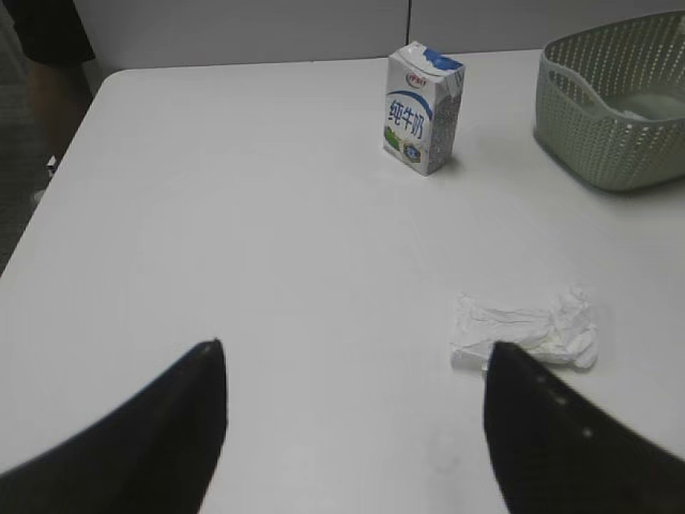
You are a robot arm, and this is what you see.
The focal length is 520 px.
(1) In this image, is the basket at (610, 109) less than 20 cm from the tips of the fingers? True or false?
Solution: False.
